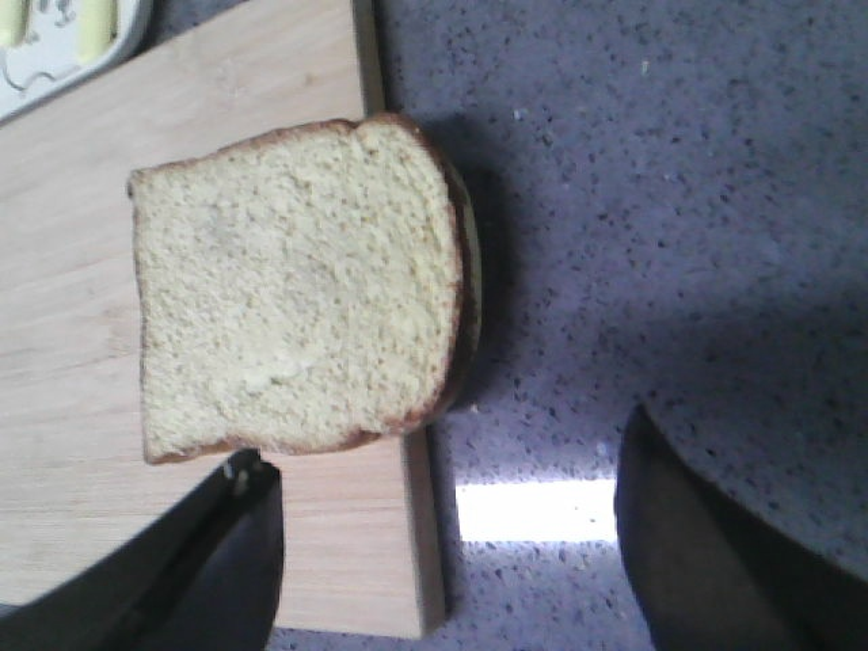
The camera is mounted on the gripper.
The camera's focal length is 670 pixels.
Operator: What do the fingertips have to move, sideways, up/down and forward/back, to reach the bread?
1) left by 4.6 centimetres; up by 0.5 centimetres; forward by 12.2 centimetres
2) right by 4.6 centimetres; up by 0.5 centimetres; forward by 12.2 centimetres
Robot: 1
Operator: Distance and direction, both horizontal and vertical, from the gripper's aim to the cutting board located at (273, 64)?
1) left by 6.6 centimetres; down by 6.9 centimetres
2) left by 6.6 centimetres; up by 6.9 centimetres
3) right by 6.6 centimetres; down by 6.9 centimetres
4) right by 6.6 centimetres; up by 6.9 centimetres
Robot: 2
Operator: How far must I push the gripper forward so the fingertips line up with the cutting board?
1) 40.5 centimetres
2) 18.5 centimetres
3) 88.9 centimetres
4) 8.4 centimetres
Robot: 2
